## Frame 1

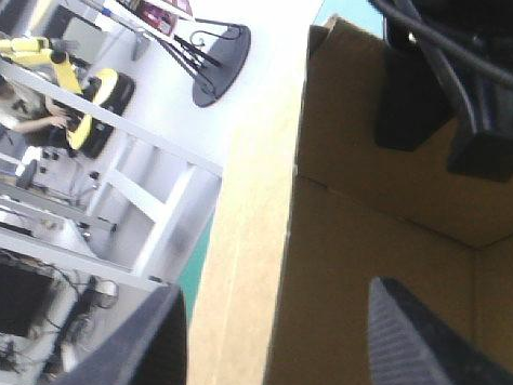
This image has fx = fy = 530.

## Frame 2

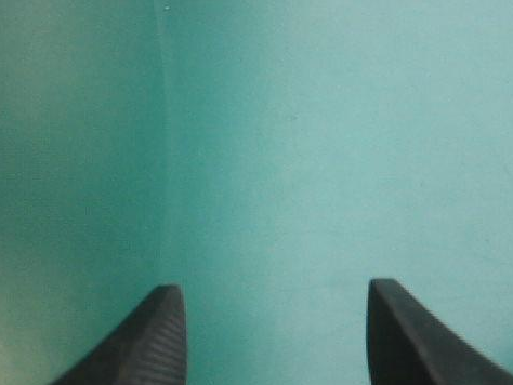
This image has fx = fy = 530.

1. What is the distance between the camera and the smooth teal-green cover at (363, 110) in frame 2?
About 0.34 m
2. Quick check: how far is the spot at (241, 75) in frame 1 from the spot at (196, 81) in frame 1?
About 0.39 m
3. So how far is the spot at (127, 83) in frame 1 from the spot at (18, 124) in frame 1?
About 1.02 m
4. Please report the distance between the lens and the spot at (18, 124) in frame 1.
About 4.49 m
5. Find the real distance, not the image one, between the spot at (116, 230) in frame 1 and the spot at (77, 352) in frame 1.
About 0.74 m
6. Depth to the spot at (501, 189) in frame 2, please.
About 0.34 m
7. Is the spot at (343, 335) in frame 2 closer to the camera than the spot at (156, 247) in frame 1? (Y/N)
Y
